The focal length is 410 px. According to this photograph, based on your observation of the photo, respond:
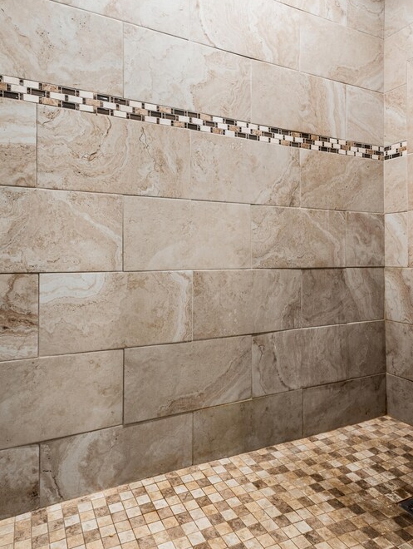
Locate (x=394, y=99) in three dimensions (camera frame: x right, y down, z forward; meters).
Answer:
(1.00, -0.93, 2.15)

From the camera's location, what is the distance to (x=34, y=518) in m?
1.41

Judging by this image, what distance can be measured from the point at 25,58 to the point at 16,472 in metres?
1.42

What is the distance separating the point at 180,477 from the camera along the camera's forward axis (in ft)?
5.48

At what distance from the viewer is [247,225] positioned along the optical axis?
1806 mm

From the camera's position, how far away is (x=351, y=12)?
2.06 meters

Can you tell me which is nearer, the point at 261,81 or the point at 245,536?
the point at 245,536

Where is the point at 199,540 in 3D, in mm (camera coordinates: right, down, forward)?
(-21, 817, 1311)

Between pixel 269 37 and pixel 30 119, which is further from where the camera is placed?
pixel 269 37

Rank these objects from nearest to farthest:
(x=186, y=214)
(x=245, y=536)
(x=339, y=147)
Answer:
(x=245, y=536) < (x=186, y=214) < (x=339, y=147)

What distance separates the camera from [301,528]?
4.49 feet

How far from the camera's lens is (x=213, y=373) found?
1767 mm

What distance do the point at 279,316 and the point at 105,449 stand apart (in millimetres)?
925

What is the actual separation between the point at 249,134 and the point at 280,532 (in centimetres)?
151

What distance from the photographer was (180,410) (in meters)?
1.70

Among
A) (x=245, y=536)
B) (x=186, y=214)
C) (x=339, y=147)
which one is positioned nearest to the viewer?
(x=245, y=536)

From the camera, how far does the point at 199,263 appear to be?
1.71 m

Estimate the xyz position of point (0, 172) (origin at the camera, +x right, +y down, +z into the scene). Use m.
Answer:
(-0.69, -0.34, 1.34)

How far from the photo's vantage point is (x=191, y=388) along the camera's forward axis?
1.72 meters

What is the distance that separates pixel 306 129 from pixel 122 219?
102 cm

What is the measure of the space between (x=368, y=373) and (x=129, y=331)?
136 centimetres

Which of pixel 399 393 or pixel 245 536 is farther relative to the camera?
pixel 399 393

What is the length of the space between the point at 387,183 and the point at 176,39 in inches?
52.8
